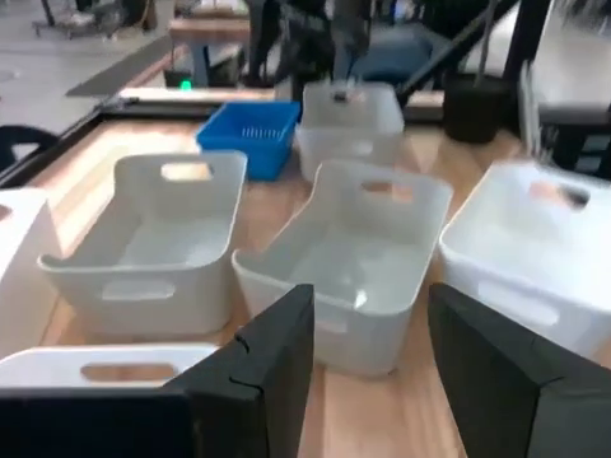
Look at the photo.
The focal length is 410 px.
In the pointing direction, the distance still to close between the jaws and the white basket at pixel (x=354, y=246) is 32 centimetres.
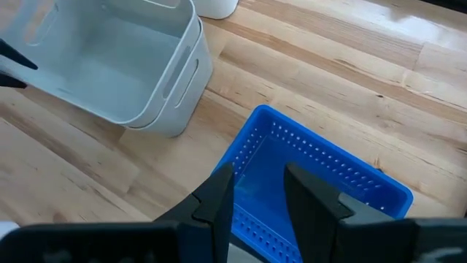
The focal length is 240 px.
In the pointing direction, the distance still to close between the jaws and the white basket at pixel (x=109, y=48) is 28 centimetres.
